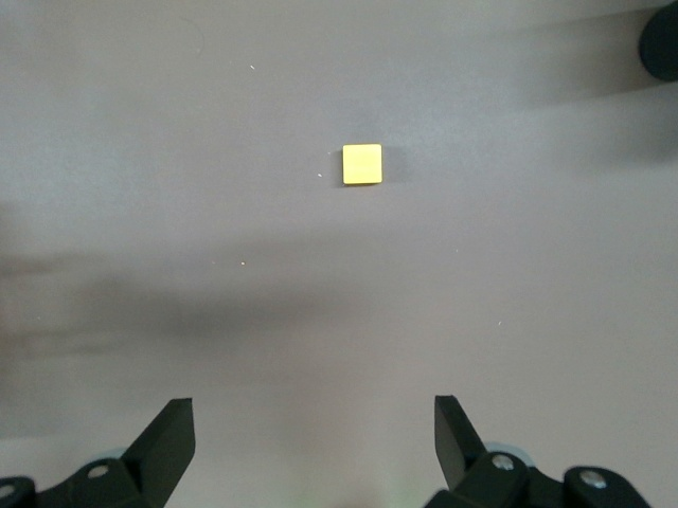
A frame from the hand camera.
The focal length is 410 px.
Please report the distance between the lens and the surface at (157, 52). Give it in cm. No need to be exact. About 56 cm from the camera.
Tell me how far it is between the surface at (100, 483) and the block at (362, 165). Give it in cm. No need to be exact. The distance is about 48 cm.
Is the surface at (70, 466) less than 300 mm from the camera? no
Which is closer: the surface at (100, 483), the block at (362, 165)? The surface at (100, 483), I think.
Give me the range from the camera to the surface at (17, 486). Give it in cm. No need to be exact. 10 cm.
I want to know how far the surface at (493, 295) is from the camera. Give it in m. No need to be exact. Roughly 0.60 m from the viewpoint.
